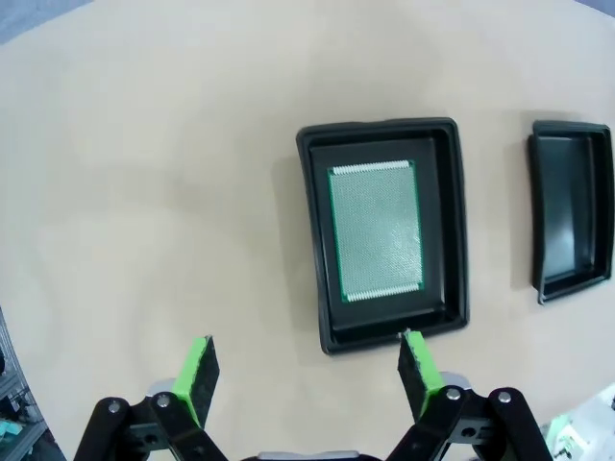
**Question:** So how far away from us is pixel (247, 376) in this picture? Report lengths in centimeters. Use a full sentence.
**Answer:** From the lens, pixel (247, 376) is about 31.6 centimeters away.

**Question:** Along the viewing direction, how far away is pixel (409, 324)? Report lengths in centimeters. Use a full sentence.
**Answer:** Measured from the camera, pixel (409, 324) is 30.6 centimeters away.

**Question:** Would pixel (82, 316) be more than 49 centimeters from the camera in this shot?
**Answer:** No

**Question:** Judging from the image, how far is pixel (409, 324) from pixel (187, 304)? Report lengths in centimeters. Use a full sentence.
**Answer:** Between pixel (409, 324) and pixel (187, 304), the distance is 20.6 centimeters.

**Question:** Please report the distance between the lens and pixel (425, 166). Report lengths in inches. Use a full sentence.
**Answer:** Pixel (425, 166) lies at roughly 11.8 inches from the camera.

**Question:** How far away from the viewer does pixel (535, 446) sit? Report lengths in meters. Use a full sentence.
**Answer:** Along the camera's viewing axis, pixel (535, 446) is 0.069 meters out.

